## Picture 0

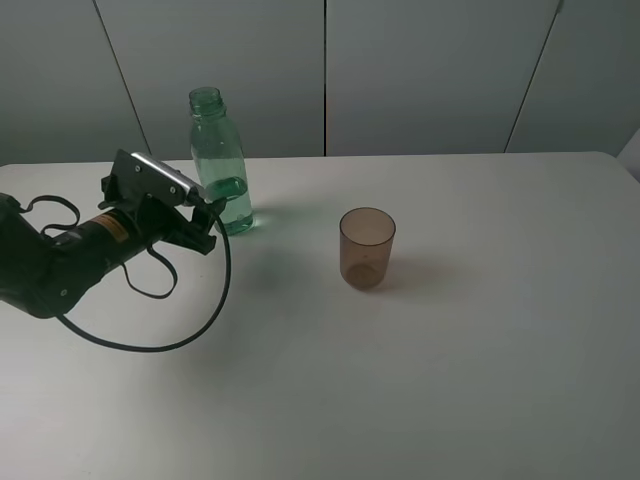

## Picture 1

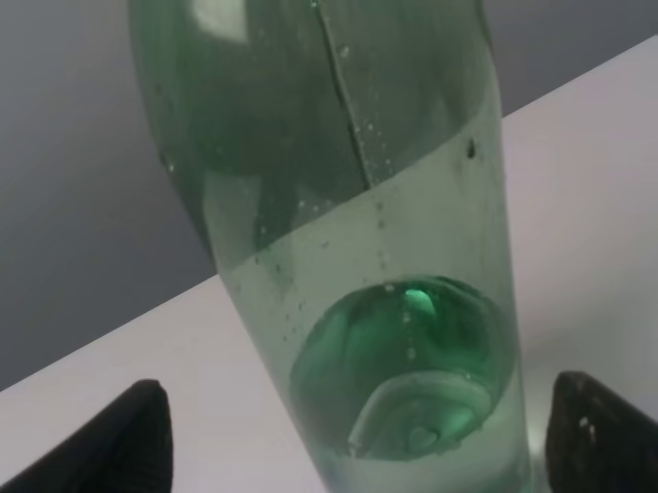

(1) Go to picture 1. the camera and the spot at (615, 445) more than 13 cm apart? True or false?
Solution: False
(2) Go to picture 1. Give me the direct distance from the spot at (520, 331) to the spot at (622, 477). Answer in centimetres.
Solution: Roughly 16.5 cm in a straight line.
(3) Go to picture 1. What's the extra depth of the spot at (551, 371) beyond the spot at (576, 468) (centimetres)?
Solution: The spot at (551, 371) sits 13.1 cm further back.
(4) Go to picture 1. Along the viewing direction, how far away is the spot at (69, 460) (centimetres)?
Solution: Roughly 7.9 cm.
